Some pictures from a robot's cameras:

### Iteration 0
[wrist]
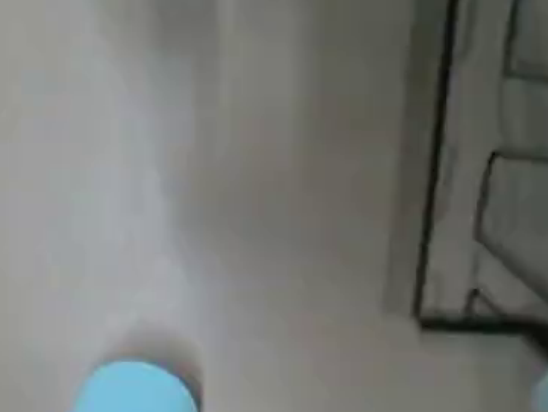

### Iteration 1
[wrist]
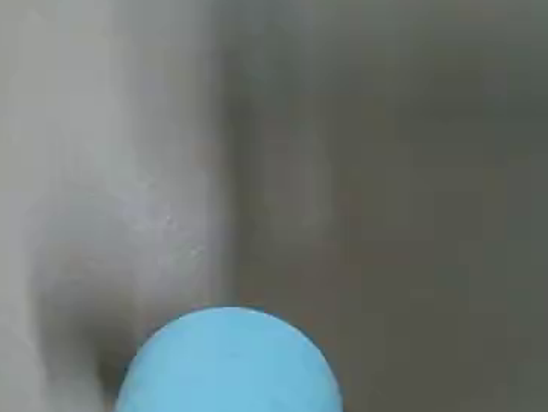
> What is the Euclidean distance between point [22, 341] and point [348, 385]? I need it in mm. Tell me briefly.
It comes to 109 millimetres.
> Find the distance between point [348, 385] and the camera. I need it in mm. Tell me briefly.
Estimated at 190 millimetres.
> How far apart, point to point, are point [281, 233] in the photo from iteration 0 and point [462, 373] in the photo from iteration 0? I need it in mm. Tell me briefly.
131 millimetres
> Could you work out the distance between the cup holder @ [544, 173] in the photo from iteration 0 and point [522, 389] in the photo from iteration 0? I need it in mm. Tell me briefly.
123 millimetres
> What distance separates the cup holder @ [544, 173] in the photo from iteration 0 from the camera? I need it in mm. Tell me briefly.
I'd estimate 312 millimetres.
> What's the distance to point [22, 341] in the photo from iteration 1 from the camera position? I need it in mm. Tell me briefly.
About 188 millimetres from the camera.
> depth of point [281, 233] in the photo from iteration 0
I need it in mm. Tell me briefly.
That's 317 millimetres.
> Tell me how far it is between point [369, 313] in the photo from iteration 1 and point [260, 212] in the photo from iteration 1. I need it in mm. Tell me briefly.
About 48 millimetres.
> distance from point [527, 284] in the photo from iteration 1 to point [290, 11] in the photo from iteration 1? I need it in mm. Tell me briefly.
Around 113 millimetres.
